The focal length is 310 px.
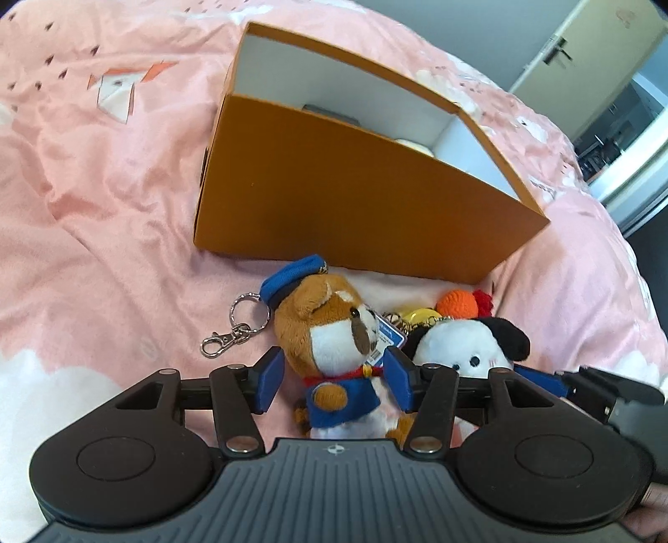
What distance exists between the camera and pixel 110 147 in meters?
0.204

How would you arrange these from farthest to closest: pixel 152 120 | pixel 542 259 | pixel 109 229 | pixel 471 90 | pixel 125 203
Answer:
pixel 471 90 → pixel 542 259 → pixel 152 120 → pixel 125 203 → pixel 109 229

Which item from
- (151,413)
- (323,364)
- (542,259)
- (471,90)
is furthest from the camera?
(471,90)

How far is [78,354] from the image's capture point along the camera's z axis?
0.317ft

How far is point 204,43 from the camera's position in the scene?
32.2 cm

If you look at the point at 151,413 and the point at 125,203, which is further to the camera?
the point at 125,203

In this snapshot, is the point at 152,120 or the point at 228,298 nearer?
the point at 228,298

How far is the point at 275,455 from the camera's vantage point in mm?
57

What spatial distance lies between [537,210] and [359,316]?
225mm

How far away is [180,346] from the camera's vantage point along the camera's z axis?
0.559 ft

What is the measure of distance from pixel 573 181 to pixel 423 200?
32.43 inches

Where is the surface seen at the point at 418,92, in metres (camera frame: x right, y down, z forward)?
(0.103, -0.230, 0.328)

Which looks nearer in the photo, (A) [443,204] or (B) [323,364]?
(B) [323,364]

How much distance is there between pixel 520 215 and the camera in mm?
230

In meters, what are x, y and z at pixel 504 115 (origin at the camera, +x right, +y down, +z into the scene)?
(0.483, -0.465, 0.706)

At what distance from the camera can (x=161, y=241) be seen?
19.6 centimetres

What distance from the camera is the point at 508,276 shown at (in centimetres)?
31.6

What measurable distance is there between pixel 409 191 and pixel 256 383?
0.484 feet

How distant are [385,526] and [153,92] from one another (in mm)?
372

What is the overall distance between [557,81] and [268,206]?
7.732 feet

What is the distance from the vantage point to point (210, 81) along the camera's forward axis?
0.966 feet

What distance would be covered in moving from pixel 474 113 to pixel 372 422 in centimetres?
66.4

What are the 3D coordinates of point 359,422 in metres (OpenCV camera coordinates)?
(0.014, 0.080, 0.159)
